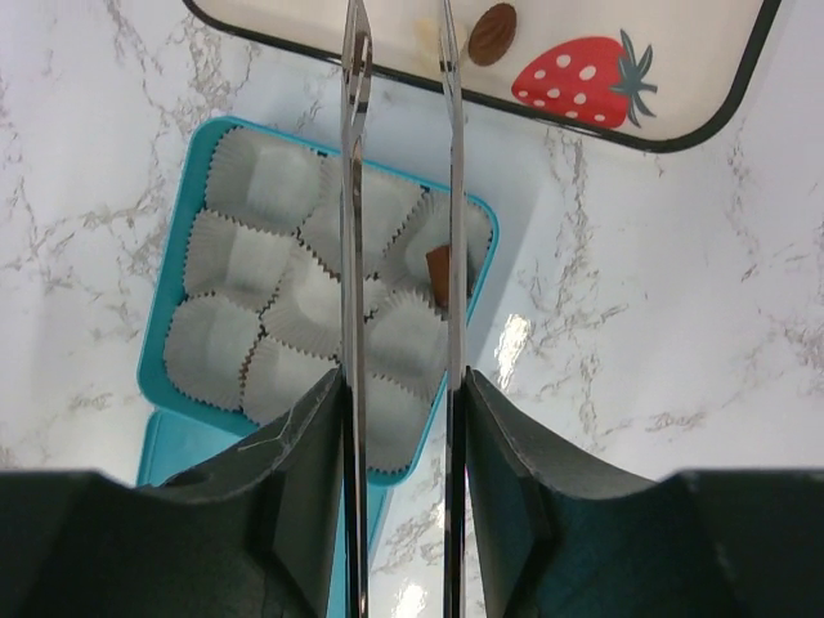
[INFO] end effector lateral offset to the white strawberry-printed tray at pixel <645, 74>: right 5.8 inches
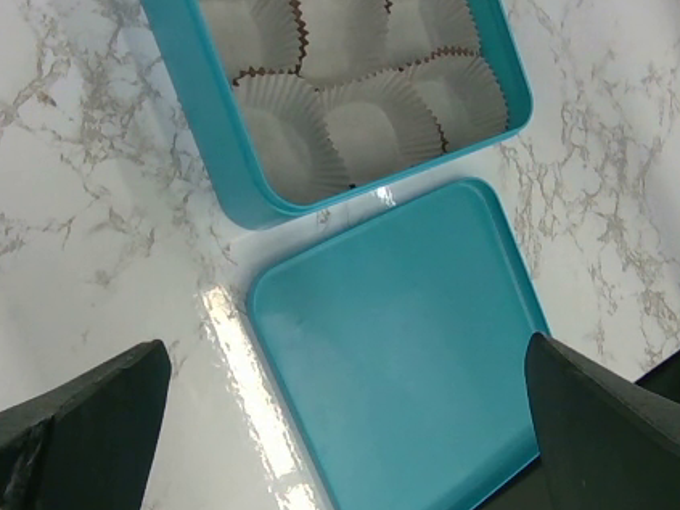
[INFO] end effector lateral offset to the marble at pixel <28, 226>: left 5.8 inches
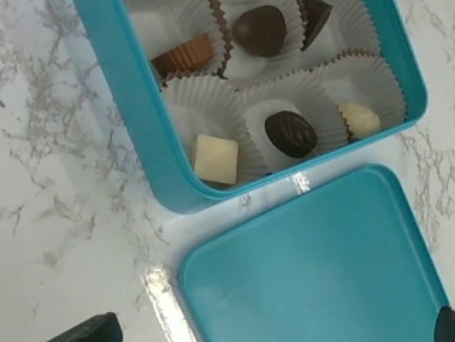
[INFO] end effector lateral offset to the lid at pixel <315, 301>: right 1.0 inches
